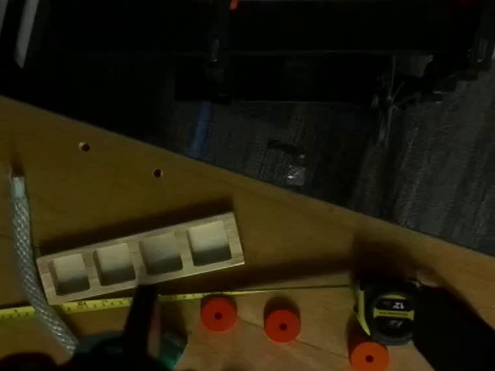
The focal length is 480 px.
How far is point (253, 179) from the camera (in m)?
0.482
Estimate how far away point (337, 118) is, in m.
1.338
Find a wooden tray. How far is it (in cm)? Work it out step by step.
Position in the image: (235, 239)
Opposite edges: (40, 282), (239, 237)
Apparent span = sqrt((239 - 40)**2 + (282 - 237)**2) = 204 px
True span ~ 22.6 cm
Depth = focal length * true span / apparent span = 480 * 22.6 / 204 = 53.2 cm
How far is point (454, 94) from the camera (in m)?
1.275
